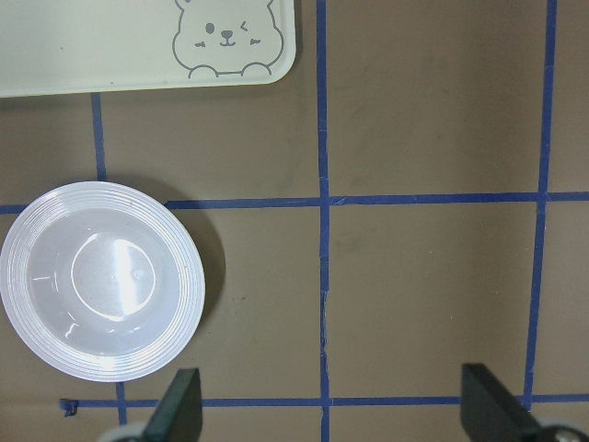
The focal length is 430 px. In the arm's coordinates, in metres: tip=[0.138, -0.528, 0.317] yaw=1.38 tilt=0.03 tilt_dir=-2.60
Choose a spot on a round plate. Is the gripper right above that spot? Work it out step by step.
Round plate: pixel (103, 278)
Where the gripper would land: (314, 247)
Gap right in the picture ≈ -0.240 m
Gap up in the picture ≈ -0.032 m
Picture right, in the arm's axes = (cos(yaw), sin(yaw)) = (cos(1.38), sin(1.38)) = (0.190, 0.982)
Picture up, in the arm's axes = (-sin(yaw), cos(yaw)) = (-0.982, 0.190)
Move = gap right × picture right + gap up × picture up = -0.240 × (0.190, 0.982) + (-0.032) × (-0.982, 0.190) = (-0.014, -0.242) m
Goal = tip + move = (0.138, -0.528) + (-0.014, -0.242) = (0.124, -0.770) m
Distance to move = √((-0.014)² + (-0.242)²) = 0.242 m
Lined up (within 0.02 m)? 0.242 ≥ 0.02, so no
